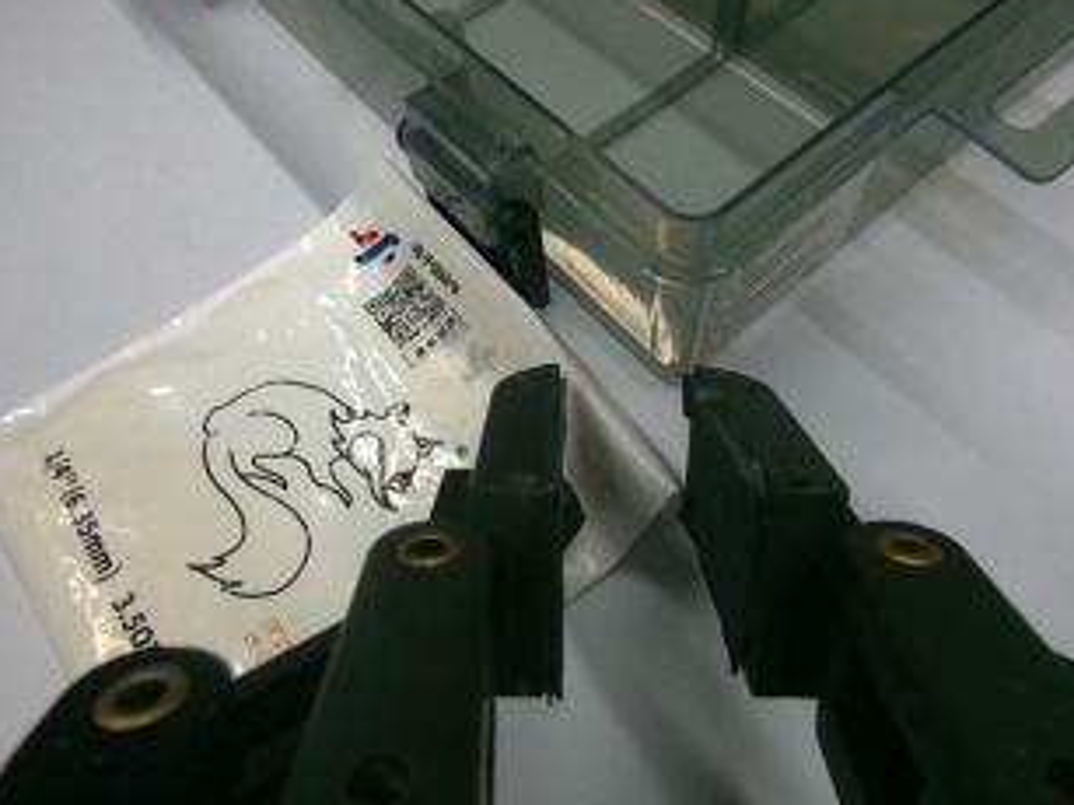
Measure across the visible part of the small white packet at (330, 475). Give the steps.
Actual size ≈ 8.3 cm
Opposite edges: (60, 651), (547, 335)
Size in pixels = √((547 − 60)² + (651 − 335)²) = 581 px
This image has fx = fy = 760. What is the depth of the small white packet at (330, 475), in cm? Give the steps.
Distance = focal length × actual size / size in pixels = 760 × 8.3 / 581 = 10.9 cm
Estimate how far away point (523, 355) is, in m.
0.116
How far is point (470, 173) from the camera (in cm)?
10.5
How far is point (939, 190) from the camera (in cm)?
13.6
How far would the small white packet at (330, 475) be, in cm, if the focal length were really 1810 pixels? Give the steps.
Distance = focal length × actual size / size in pixels = 1810 × 8.3 / 581 = 25.9 cm
